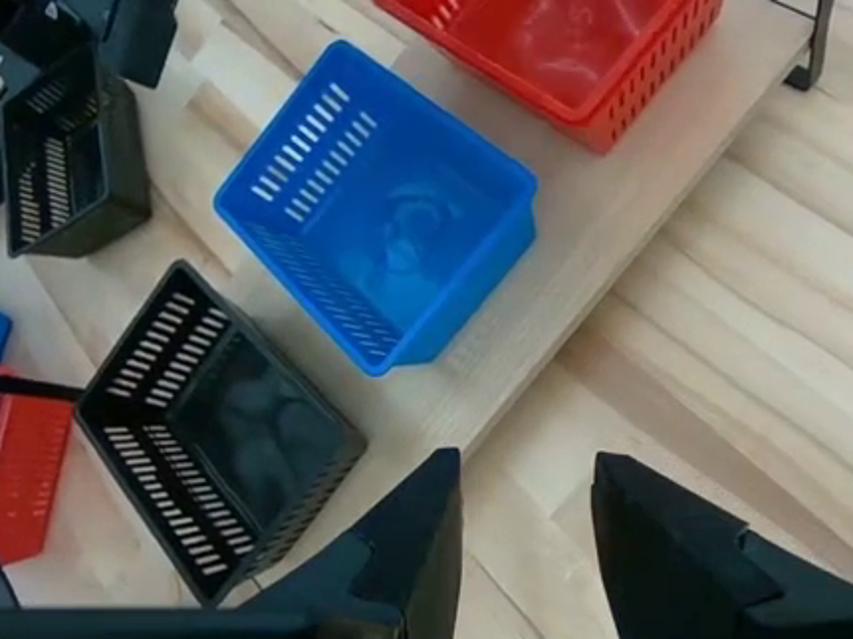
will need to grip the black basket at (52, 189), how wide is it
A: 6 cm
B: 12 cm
B
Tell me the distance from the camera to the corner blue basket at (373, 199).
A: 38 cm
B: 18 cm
A
